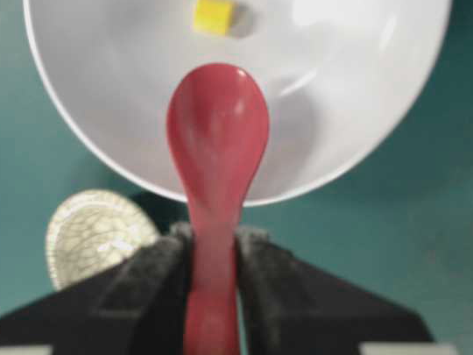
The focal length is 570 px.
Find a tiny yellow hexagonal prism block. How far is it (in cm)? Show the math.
Position in the image: (214, 12)
Edges: (194, 11), (231, 19)
Apparent size = sqrt((231 - 194)**2 + (19 - 11)**2) = 38 px
Actual size ~ 1.5 cm
Depth = focal length * actual size / apparent size = 570 * 1.5 / 38 = 22.5 cm
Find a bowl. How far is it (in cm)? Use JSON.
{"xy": [341, 67], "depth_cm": 22.1}
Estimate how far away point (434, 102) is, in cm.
24.6
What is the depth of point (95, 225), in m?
0.26
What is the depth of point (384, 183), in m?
0.26
